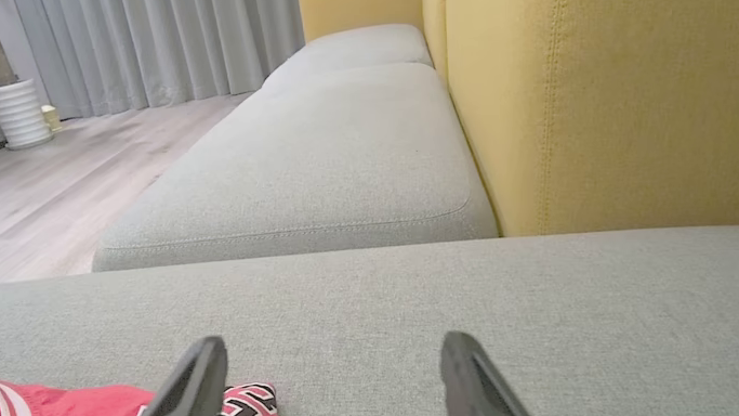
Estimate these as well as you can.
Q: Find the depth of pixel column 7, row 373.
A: 36.4 cm
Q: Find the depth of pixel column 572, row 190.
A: 59.6 cm
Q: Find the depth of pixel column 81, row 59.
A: 389.2 cm
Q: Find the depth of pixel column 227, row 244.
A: 68.2 cm
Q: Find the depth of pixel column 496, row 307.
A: 37.7 cm
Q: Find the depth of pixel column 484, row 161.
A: 84.8 cm
